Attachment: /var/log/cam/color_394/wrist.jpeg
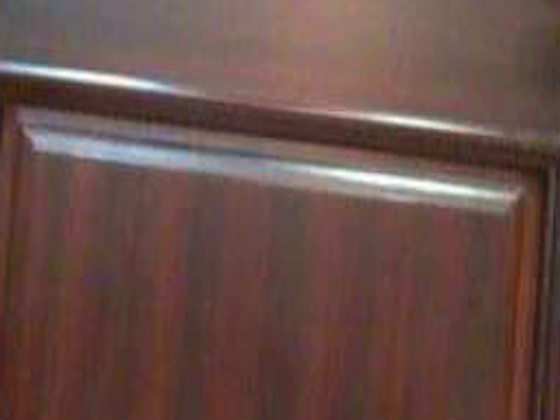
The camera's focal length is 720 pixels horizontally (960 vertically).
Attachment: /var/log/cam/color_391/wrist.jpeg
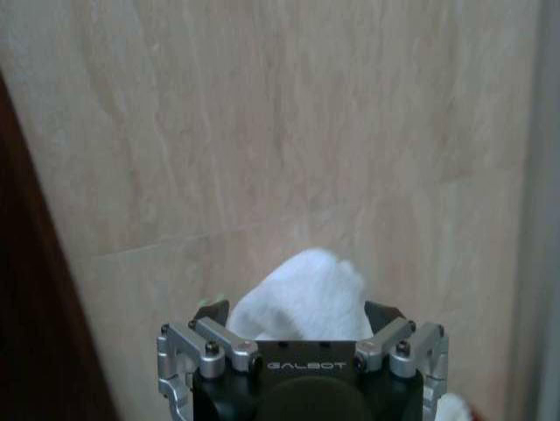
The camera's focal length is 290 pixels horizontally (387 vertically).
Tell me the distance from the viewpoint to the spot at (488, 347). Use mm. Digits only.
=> 334
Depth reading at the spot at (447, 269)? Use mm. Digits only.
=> 313
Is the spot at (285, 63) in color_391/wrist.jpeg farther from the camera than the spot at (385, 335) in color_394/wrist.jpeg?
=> no
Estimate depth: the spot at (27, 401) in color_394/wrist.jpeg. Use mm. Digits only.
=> 518
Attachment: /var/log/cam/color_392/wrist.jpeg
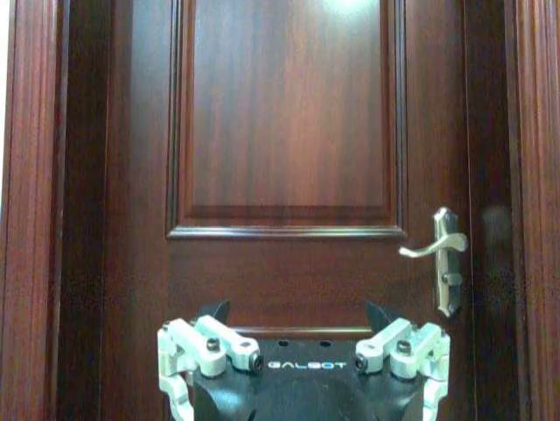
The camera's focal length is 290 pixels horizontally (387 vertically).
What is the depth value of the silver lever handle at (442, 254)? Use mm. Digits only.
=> 518
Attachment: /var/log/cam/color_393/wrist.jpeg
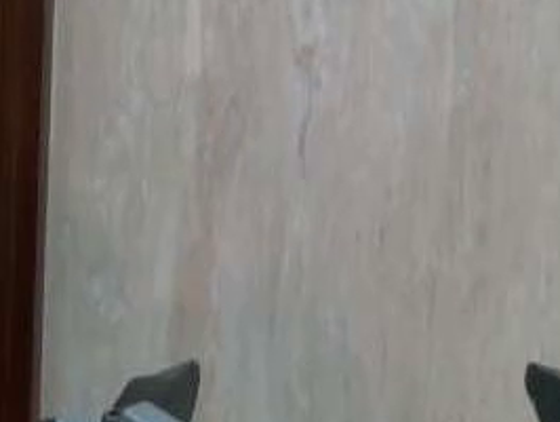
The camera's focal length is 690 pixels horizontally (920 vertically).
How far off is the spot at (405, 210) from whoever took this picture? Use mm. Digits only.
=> 431
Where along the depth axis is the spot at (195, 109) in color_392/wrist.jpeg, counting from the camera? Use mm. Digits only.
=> 535
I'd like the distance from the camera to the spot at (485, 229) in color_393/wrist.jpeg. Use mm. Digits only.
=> 435
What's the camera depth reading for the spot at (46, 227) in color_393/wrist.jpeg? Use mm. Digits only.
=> 422
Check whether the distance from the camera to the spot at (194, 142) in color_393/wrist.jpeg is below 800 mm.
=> yes
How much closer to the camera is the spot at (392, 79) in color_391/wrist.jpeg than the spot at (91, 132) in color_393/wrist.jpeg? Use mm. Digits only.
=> 148
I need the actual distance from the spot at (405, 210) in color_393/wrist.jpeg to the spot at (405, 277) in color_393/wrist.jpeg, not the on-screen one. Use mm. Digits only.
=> 33
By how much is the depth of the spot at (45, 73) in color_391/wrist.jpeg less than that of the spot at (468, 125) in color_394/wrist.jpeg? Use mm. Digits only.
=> 278
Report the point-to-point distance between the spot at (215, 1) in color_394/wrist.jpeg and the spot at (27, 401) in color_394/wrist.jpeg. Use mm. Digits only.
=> 265
